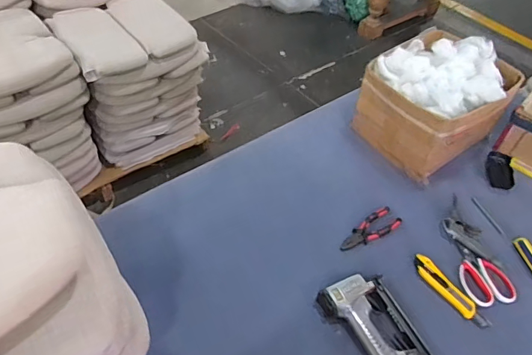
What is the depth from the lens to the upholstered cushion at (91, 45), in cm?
158.5
